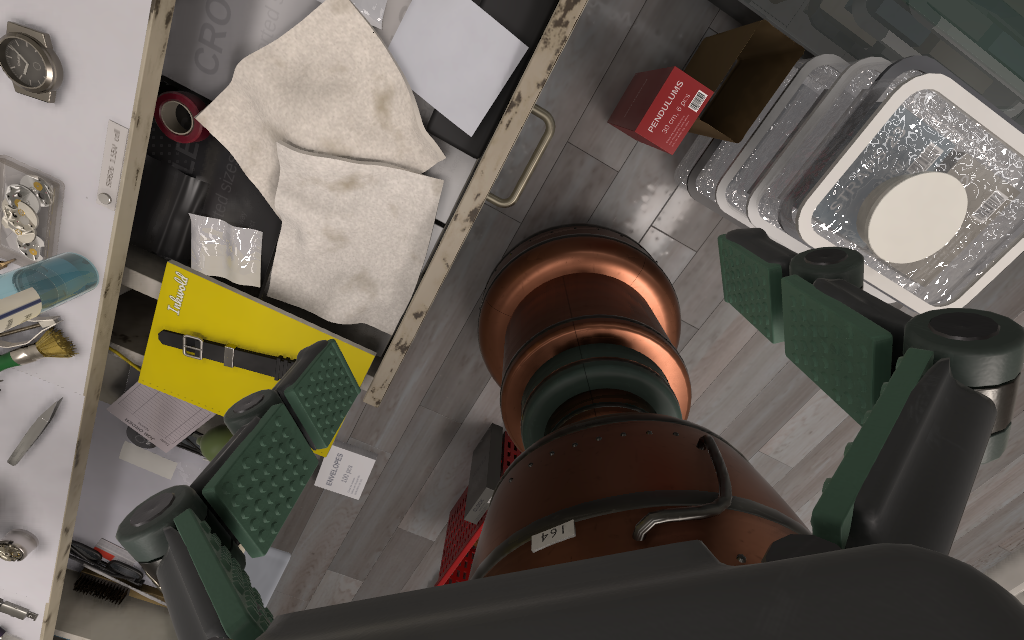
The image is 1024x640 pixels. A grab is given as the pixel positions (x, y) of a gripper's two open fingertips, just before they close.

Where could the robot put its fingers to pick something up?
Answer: [[15, 418], [55, 443]]

